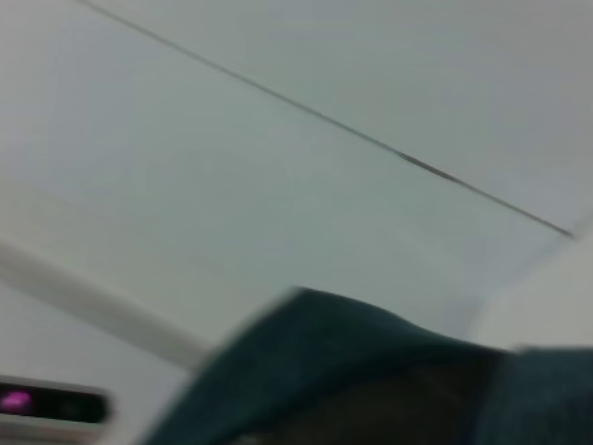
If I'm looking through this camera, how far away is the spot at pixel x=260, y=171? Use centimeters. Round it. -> 75 cm
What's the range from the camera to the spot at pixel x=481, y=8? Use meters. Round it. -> 0.48 m
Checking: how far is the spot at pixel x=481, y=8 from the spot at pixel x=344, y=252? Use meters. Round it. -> 0.37 m
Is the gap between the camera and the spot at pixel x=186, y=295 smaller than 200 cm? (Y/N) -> Y
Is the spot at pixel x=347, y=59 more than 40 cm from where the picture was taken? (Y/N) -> Y
